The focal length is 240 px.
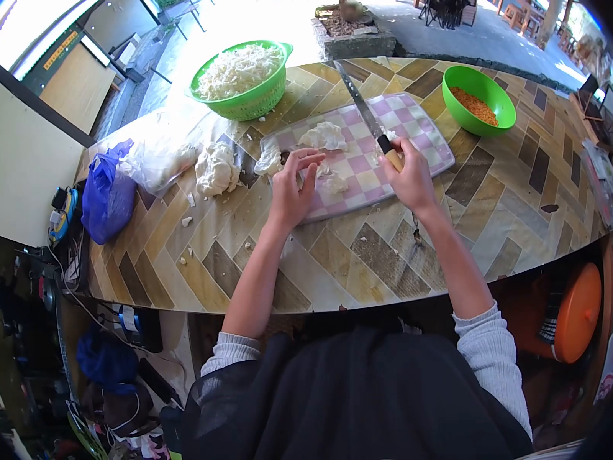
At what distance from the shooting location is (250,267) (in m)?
0.348

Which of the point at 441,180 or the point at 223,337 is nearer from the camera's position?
the point at 223,337

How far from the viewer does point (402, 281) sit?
0.362 metres

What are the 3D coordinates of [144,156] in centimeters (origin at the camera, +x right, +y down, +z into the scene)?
(-32.5, -14.8, 37.5)

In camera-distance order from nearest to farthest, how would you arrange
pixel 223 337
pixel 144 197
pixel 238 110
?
pixel 223 337 → pixel 238 110 → pixel 144 197

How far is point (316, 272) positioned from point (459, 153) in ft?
1.265

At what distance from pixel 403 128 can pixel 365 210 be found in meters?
0.195

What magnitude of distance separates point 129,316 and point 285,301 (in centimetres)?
51.4

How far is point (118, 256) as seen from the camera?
0.459 m

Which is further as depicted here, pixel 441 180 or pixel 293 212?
pixel 441 180

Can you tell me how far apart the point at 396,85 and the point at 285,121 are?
29.2cm

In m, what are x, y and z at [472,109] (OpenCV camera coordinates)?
(0.392, -0.274, 0.392)

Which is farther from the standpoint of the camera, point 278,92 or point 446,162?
point 278,92

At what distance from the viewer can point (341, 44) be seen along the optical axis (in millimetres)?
1581

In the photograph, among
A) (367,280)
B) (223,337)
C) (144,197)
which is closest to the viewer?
(223,337)

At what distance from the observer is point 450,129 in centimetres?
41.5

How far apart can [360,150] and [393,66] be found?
31.9 cm

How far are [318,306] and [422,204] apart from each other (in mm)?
226

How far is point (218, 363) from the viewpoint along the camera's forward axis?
10.32 inches

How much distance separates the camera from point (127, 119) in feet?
12.074

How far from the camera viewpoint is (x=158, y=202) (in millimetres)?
477

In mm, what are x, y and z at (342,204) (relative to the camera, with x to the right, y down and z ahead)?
(62, -44, 399)

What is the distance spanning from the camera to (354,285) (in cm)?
37.3
